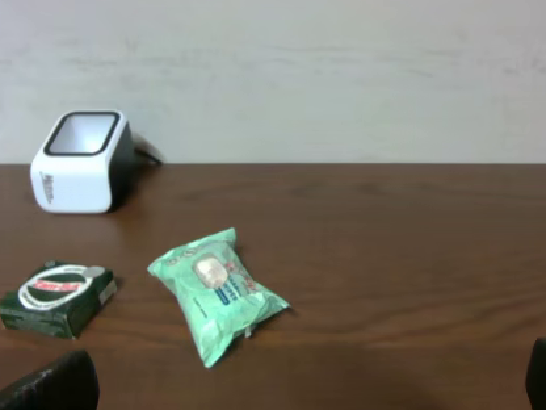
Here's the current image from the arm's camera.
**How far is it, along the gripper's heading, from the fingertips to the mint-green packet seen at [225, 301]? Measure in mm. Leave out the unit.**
191

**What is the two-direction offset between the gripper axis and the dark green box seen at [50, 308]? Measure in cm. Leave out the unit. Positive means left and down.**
18.9, 11.4

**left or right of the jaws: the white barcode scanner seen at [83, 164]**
left

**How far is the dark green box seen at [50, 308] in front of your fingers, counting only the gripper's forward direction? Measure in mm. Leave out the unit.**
190

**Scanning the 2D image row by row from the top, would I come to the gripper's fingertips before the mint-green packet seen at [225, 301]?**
no

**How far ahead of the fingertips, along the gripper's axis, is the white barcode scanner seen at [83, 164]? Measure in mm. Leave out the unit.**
373

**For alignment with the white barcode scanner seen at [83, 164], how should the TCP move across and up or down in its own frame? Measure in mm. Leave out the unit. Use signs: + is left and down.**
240, 57

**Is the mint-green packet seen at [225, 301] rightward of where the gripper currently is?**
no

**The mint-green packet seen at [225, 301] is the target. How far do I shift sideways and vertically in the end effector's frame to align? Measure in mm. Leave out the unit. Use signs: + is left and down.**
58, 108

